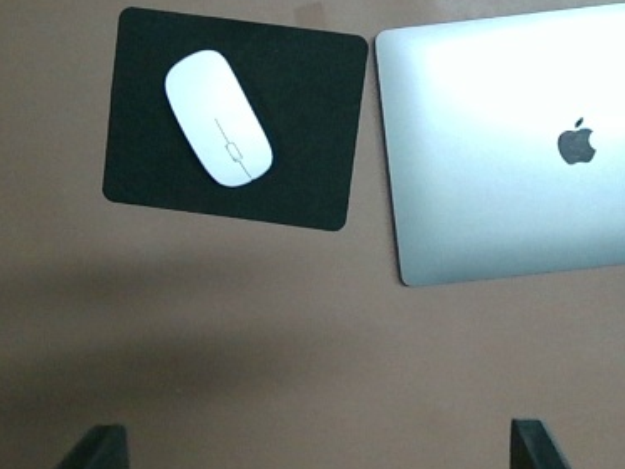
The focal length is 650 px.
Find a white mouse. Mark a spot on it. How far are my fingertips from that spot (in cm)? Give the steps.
Where the fingertips would meet: pixel (323, 436), depth ≈ 16.4 cm
White mouse: pixel (211, 108), depth ≈ 51.2 cm
Ahead = object depth - fingertip depth = 51.2 - 16.4 = 34.8 cm
Right of the fingertips ≈ -11.0 cm
Down from the fingertips ≈ -12.8 cm
Distance = sqrt(ahead^2 + right^2 + down^2) = sqrt(34.8^2 + (-11.0)^2 + (-12.8)^2) = 38.7 cm
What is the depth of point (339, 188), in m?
0.539
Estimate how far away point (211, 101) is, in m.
0.512
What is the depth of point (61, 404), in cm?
56.3
